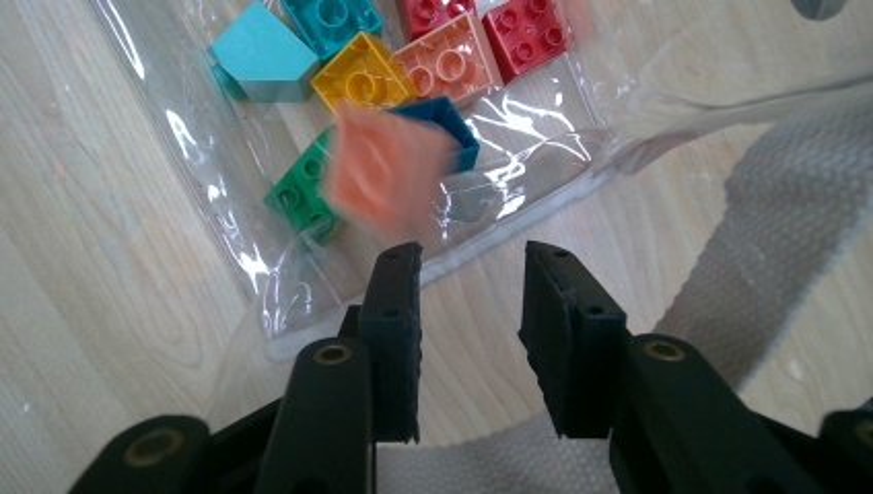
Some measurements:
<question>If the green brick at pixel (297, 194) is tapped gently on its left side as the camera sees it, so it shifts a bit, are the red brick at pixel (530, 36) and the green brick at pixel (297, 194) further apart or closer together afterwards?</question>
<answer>Closer together</answer>
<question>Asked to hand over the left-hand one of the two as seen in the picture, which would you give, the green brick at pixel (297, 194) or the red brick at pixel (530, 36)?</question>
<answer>The green brick</answer>
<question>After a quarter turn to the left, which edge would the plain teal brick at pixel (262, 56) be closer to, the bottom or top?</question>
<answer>Bottom</answer>
